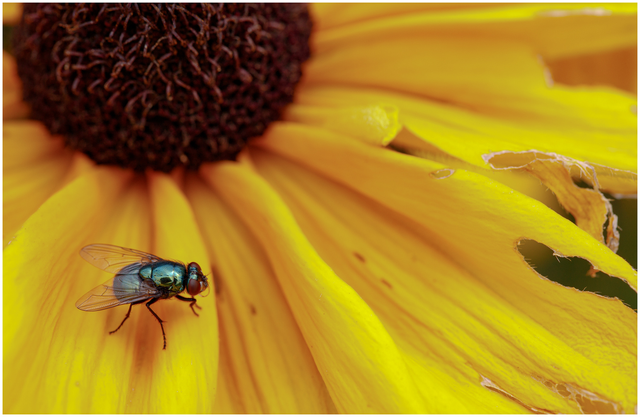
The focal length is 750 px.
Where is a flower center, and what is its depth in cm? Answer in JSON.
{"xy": [160, 77], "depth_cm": 5.1}
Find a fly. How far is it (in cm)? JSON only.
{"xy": [139, 281], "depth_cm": 4.8}
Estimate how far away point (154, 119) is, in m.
0.053
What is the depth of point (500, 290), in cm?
4.8
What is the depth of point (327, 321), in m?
0.044
